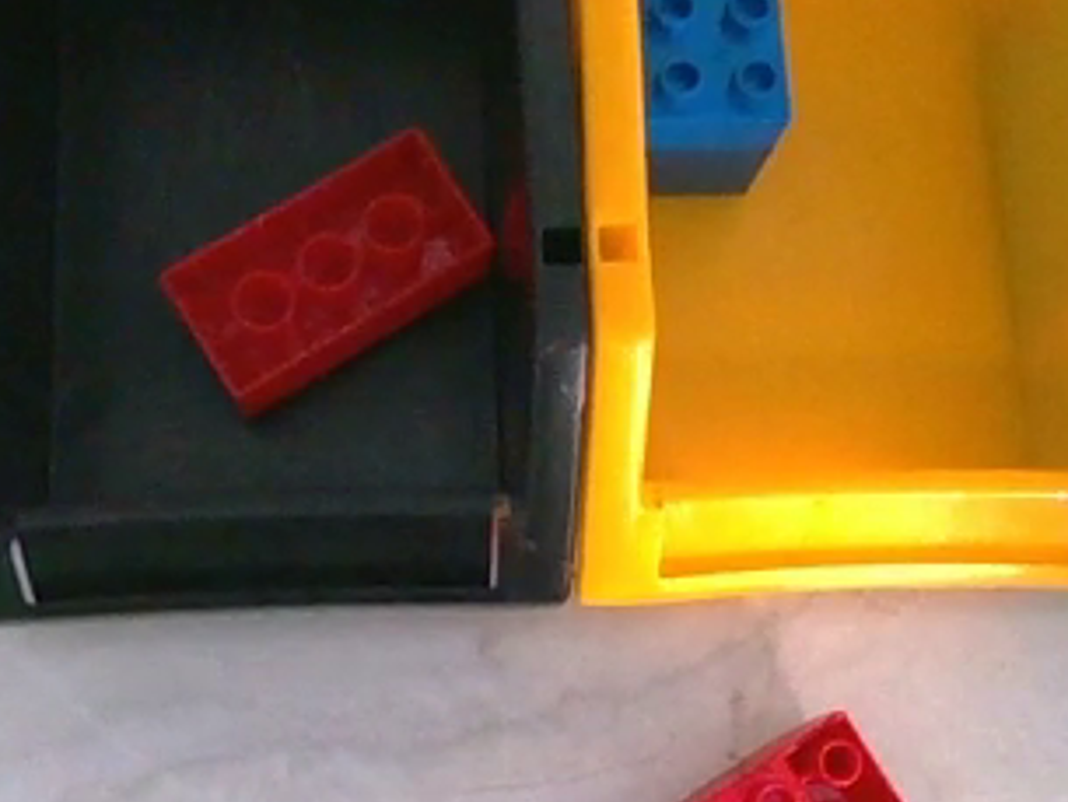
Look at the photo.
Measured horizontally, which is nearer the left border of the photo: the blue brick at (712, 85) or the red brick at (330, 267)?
The red brick
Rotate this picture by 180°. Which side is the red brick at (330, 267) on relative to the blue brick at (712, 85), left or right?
Right
